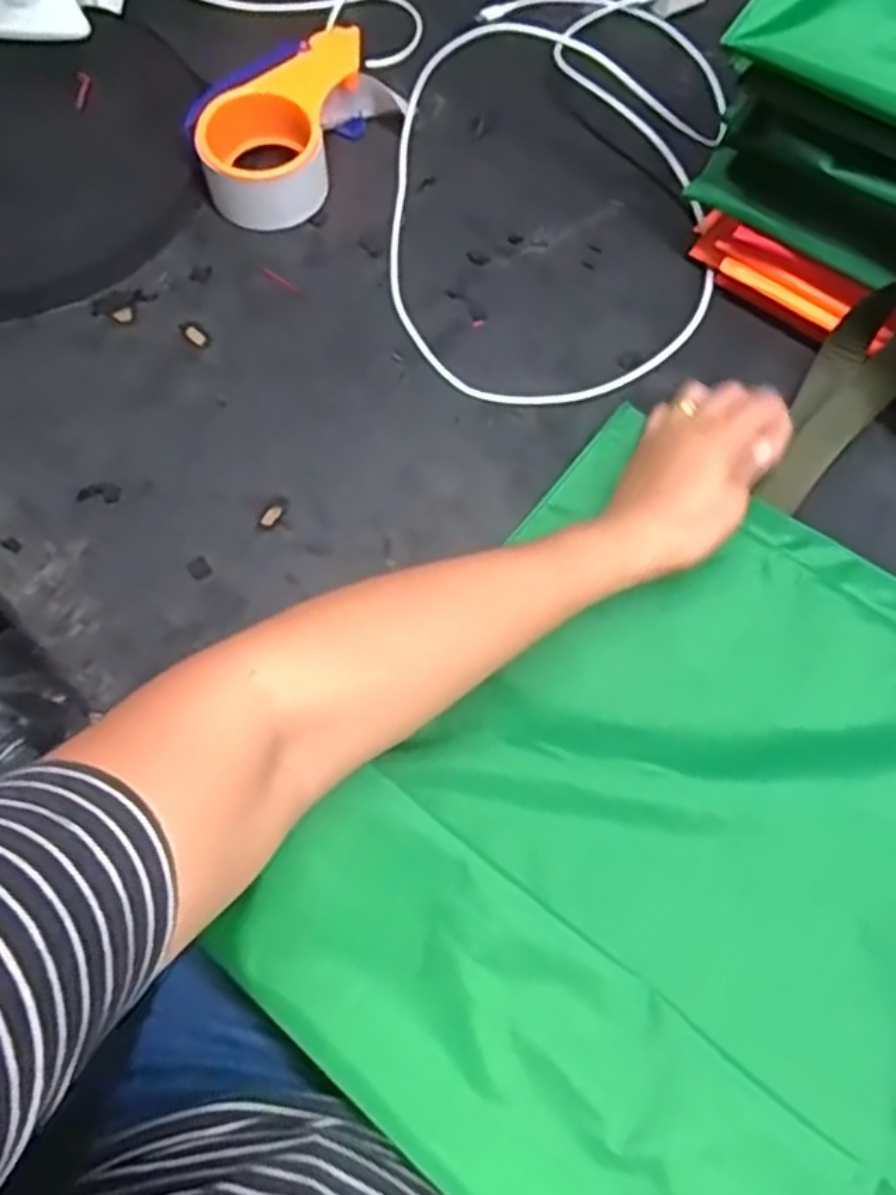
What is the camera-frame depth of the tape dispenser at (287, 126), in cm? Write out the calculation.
Opposite edges: (214, 205), (394, 94)
True size across the view ≈ 14.8 cm
Size in the image = √((394 − 214)² + (205 − 94)²) = 211 px
Focal length ≈ 850 px
Depth = focal length × true size ÷ size in the image = 850 × 14.8 ÷ 211 = 59.6 cm
